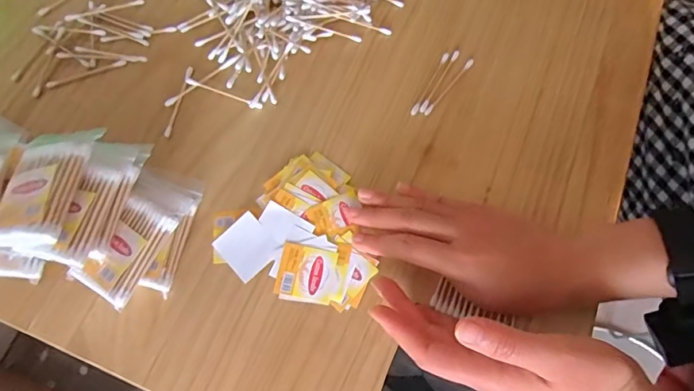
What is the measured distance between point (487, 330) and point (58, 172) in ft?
0.952

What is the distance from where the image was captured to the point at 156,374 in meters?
0.332

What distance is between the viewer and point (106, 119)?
41.5 centimetres

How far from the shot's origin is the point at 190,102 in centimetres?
41.1

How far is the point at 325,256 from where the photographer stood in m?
0.356

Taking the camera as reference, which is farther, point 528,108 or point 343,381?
point 528,108

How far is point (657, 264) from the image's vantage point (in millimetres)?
283

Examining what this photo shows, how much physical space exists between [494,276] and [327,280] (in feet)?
0.398

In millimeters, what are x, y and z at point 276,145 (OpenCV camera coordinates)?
(-60, -43, 395)

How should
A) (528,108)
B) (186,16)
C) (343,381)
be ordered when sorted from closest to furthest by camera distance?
(343,381) → (528,108) → (186,16)

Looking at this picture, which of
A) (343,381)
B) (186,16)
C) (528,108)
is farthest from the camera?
(186,16)

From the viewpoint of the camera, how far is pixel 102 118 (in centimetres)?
41.6

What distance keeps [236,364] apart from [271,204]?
12.1 cm

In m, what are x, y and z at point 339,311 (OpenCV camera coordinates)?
(-0.006, 0.086, 0.345)

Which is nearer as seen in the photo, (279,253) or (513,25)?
(279,253)

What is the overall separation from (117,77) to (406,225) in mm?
303

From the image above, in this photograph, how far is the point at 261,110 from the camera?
1.335 ft

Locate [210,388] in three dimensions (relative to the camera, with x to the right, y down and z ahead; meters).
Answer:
(-0.096, 0.136, 0.329)

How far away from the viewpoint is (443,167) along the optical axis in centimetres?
37.6

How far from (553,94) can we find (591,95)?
32 mm

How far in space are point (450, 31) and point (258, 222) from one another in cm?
24.8

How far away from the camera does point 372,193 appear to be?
1.152 ft
